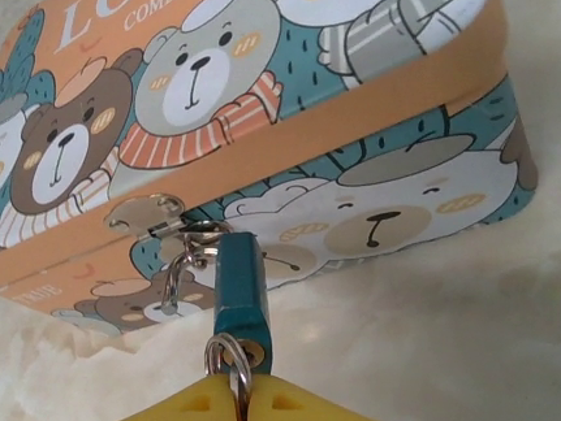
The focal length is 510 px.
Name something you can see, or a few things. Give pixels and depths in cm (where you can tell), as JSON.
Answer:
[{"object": "padlock", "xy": [241, 281], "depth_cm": 9.9}, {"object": "small key ring", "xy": [229, 357]}, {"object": "small metal hasp", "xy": [146, 213], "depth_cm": 12.4}]

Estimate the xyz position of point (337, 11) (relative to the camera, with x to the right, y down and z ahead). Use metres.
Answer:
(0.011, -0.041, 0.105)

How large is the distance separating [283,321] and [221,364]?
0.074m

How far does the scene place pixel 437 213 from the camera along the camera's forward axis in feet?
0.456

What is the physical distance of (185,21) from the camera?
0.446ft

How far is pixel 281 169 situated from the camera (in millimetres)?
115

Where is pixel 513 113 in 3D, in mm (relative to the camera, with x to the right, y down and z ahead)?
(49, -21, 113)

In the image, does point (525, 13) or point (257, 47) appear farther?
point (525, 13)

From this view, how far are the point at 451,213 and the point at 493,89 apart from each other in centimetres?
4.4

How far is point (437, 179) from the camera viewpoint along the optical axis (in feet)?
0.413

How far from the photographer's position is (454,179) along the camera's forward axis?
127mm

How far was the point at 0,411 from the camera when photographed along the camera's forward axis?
215 millimetres

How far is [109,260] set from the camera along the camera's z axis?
144mm

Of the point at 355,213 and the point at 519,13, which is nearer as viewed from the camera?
the point at 355,213

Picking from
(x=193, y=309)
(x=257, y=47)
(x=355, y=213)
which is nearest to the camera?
(x=257, y=47)

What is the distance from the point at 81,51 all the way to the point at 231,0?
6.3cm

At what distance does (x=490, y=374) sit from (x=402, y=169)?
0.181ft

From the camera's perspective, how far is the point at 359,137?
109 mm
